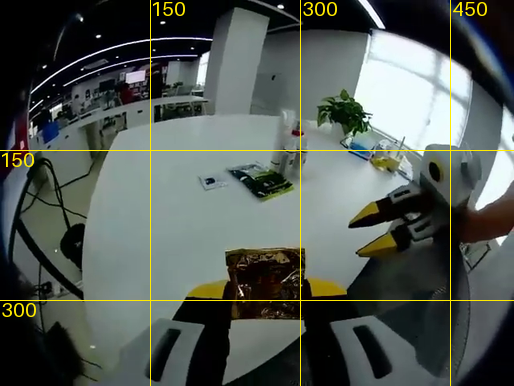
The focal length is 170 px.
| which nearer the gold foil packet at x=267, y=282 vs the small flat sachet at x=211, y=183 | gold foil packet |
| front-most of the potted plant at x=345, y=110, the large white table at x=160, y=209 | large white table |
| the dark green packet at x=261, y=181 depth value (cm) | 42 |
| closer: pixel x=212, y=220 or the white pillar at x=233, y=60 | pixel x=212, y=220 |
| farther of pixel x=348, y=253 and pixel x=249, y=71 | pixel x=249, y=71 |
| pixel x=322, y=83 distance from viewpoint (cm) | 214 |
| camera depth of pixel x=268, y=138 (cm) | 72 |
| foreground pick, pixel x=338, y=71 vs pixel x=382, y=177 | pixel x=382, y=177 |
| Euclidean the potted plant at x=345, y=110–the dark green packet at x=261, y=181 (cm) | 89 |
